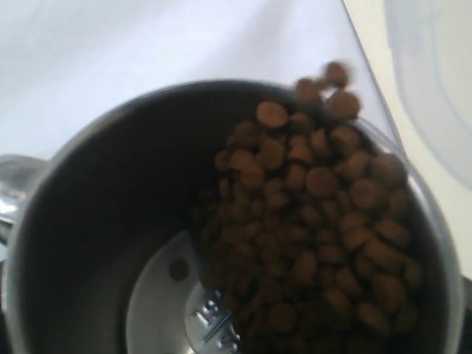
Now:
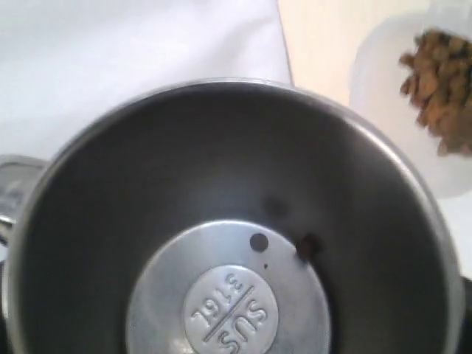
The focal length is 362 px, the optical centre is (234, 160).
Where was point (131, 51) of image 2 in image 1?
[154, 57]
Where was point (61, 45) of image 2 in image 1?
[80, 68]
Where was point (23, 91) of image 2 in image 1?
[51, 128]
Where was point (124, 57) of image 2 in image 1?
[147, 66]
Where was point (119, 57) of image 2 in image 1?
[142, 66]
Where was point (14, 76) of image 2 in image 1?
[39, 113]
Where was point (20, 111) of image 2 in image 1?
[52, 150]
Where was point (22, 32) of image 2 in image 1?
[39, 65]
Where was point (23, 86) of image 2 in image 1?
[50, 122]
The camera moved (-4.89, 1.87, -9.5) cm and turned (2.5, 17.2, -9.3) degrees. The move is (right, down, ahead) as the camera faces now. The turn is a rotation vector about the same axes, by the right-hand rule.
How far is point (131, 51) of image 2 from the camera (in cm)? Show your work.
In image 1: (154, 57)
Lens distortion: small
With the camera's turn undone = (154, 57) rotated by (-2.5, -17.2, 9.3) degrees = (50, 41)
Disparity in x = 50 - 131 = -81 px
Pixels from centre = 50 - 234 = -184 px
Depth = (focal length * move right - pixels from centre * move ahead) / disparity = (362 * (-4.89) - (-184) * (-9.5)) / (-81) = (-1770.18 - 1748) / (-81) = -3518.18 / (-81) = 43.4 cm
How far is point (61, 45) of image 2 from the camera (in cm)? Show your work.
In image 1: (80, 68)
Lens distortion: small
With the camera's turn undone = (80, 68) rotated by (-2.5, -17.2, 9.3) degrees = (-48, 31)
Disparity in x = -48 - 61 = -109 px
Pixels from centre = -48 - 234 = -282 px
Depth = (focal length * move right - pixels from centre * move ahead) / disparity = (362 * (-4.89) - (-282) * (-9.5)) / (-109) = (-1770.18 - 2679) / (-109) = -4449.18 / (-109) = 40.8 cm
